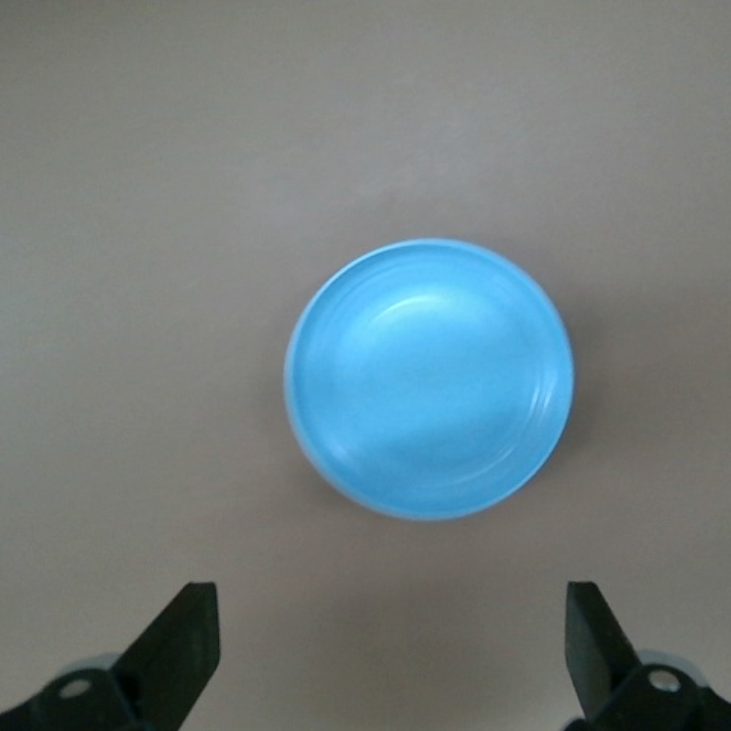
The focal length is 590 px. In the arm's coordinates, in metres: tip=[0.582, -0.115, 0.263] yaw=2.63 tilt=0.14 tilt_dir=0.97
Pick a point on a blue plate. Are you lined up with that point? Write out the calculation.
Blue plate: at (430, 379)
Where the gripper would land: (421, 375)
Offset right in the image ≈ 0.006 m
Offset up in the image ≈ -0.003 m
Image right, in the arm's axes = (cos(yaw), sin(yaw)) = (cos(2.63), sin(2.63)) = (-0.872, 0.490)
Image up, in the arm's axes = (-sin(yaw), cos(yaw)) = (-0.490, -0.872)
Move = offset right × image right + offset up × image up = 0.006 × (-0.872, 0.490) + (-0.003) × (-0.490, -0.872) = (-0.004, 0.006) m
Target = tip + move = (0.582, -0.115) + (-0.004, 0.006) = (0.578, -0.109) m
Distance to move = √((-0.004)² + 0.006²) = 0.007 m
Lined up (within 0.02 m)? 0.007 < 0.02, so yes
